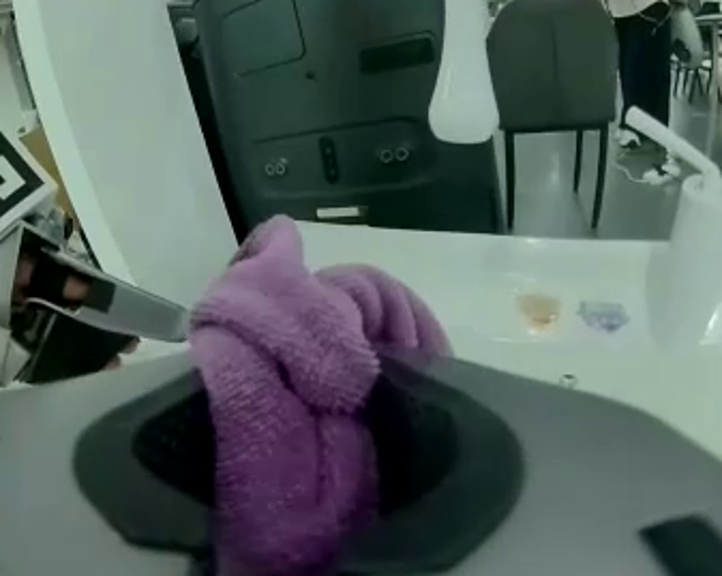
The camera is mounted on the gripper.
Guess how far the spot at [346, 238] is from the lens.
15.4 in
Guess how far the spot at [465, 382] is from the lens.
3.2 in
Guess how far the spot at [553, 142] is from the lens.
65.9 in
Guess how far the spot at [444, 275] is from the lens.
12.8 in
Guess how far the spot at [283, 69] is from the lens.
17.3 in
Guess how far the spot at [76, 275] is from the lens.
5.9 in
